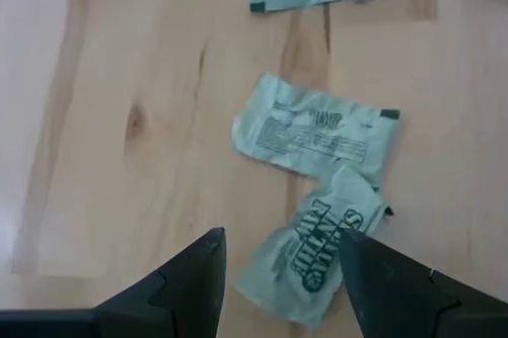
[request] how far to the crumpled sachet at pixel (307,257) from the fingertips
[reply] 1.1 cm.
